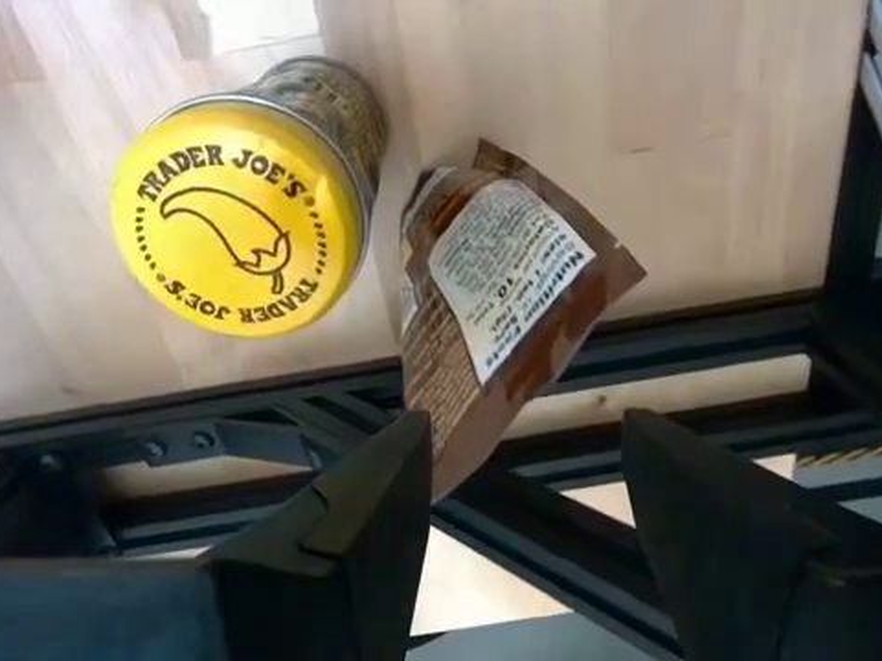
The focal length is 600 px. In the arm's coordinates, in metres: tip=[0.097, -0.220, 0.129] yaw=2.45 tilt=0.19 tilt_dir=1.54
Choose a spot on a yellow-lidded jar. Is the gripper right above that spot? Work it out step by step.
Yellow-lidded jar: pixel (245, 184)
Going straight down, the gripper lands at: (499, 376)
Gap right in the image ≈ -0.047 m
Gap up in the image ≈ 0.041 m
Image right, in the arm's axes = (cos(yaw), sin(yaw)) = (cos(2.45), sin(2.45)) = (-0.770, 0.638)
Image up, in the arm's axes = (-sin(yaw), cos(yaw)) = (-0.638, -0.770)
Move = gap right × image right + gap up × image up = -0.047 × (-0.770, 0.638) + 0.041 × (-0.638, -0.770) = (0.010, -0.062) m
Target = tip + move = (0.097, -0.220) + (0.010, -0.062) = (0.107, -0.282) m
Length of the move = √(0.010² + (-0.062)²) = 0.063 m
Lined up (within 0.02 m)? 0.063 ≥ 0.02, so no
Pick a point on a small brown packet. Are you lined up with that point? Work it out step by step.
Small brown packet: pixel (519, 268)
Going straight down, the gripper lands at: (499, 376)
Gap right in the image ≈ 0.008 m
Gap up in the image ≈ 0.015 m
Image right, in the arm's axes = (cos(yaw), sin(yaw)) = (cos(2.45), sin(2.45)) = (-0.770, 0.638)
Image up, in the arm's axes = (-sin(yaw), cos(yaw)) = (-0.638, -0.770)
Move = gap right × image right + gap up × image up = 0.008 × (-0.770, 0.638) + 0.015 × (-0.638, -0.770) = (-0.016, -0.006) m
Target = tip + move = (0.097, -0.220) + (-0.016, -0.006) = (0.081, -0.226) m
Length of the move = √((-0.016)² + (-0.006)²) = 0.017 m
Lined up (within 0.02 m)? 0.017 < 0.02, so yes
